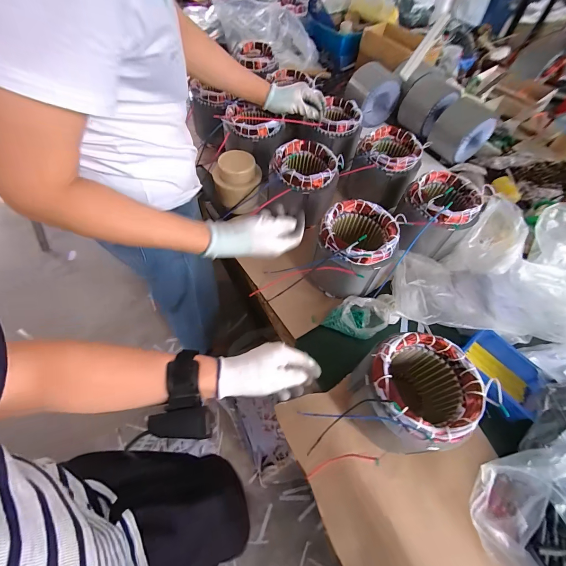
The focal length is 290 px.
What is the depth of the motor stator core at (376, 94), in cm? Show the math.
Edges: (397, 76), (362, 126)
Physical size ≈ 20.0 cm
Apparent size = √((397 - 362)² + (126 - 76)²) = 61 px
Distance = focal length × physical size / apparent size = 290 × 20.0 / 61 = 95.1 cm
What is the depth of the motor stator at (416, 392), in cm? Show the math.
Edges: (349, 390), (486, 390)
Physical size ≈ 20.4 cm
Apparent size = 486 - 349 = 137 px
Distance = focal length × physical size / apparent size = 290 × 20.4 / 137 = 43.2 cm
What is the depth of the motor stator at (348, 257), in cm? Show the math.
Edges: (355, 199), (355, 296)
Physical size ≈ 19.2 cm
Apparent size = 296 - 199 = 97 px
Distance = focal length × physical size / apparent size = 290 × 19.2 / 97 = 57.4 cm
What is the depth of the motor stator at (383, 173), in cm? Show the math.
Edges: (400, 127), (370, 201)
Physical size ≈ 19.9 cm
Apparent size = √((400 - 370)² + (201 - 127)²) = 80 px
Distance = focal length × physical size / apparent size = 290 × 19.9 / 80 = 72.1 cm
